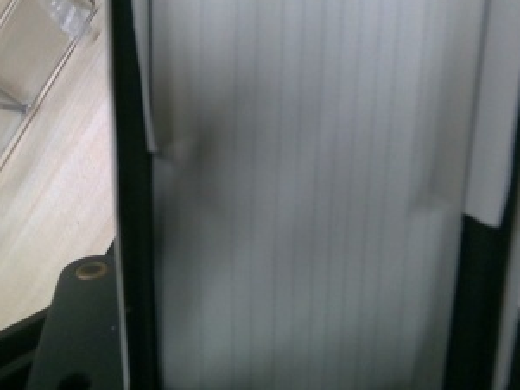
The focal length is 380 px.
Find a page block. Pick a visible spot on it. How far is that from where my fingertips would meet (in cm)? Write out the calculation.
Where the fingertips would meet: pixel (250, 208), depth ≈ 11.4 cm
Page block: pixel (299, 183), depth ≈ 5.6 cm
Forward = object depth − fingertip depth = 5.6 − 11.4 = -5.8 cm
Right of the fingertips ≈ 0.2 cm
Down from the fingertips ≈ -0.7 cm
Straight-line distance = √(forward² + right² + down²) = √((-5.8)² + 0.2² + (-0.7)²) = 5.8 cm
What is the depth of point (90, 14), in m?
0.233
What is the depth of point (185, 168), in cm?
5.5
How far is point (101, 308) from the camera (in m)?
0.070
